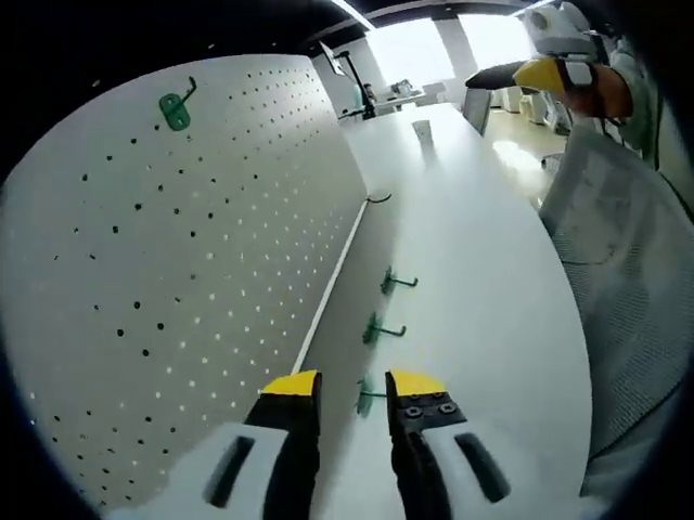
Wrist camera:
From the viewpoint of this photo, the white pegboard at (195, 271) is 16.1 centimetres away.
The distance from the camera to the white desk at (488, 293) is 24.3 centimetres.
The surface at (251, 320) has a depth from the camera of 21.2 centimetres.
